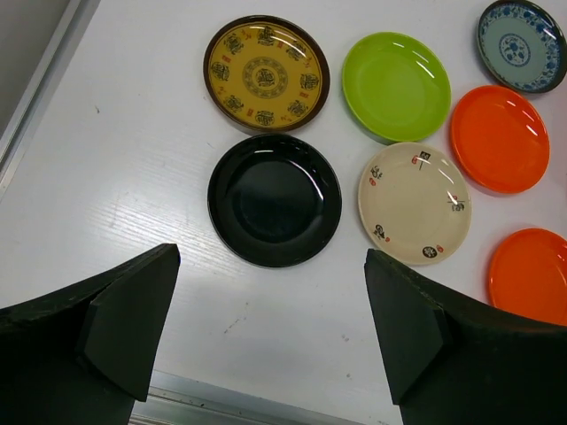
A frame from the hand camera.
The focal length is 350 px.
The black plate seen at (274, 201) has a depth from the camera of 39.5 centimeters.
A string stretched from pixel (56, 34) to the black plate seen at (274, 201) would measure 30.7 centimeters.
In this image, the depth of pixel (337, 381) is roughly 38.2 centimeters.
Pixel (56, 34) sits 38.5 centimeters from the camera.
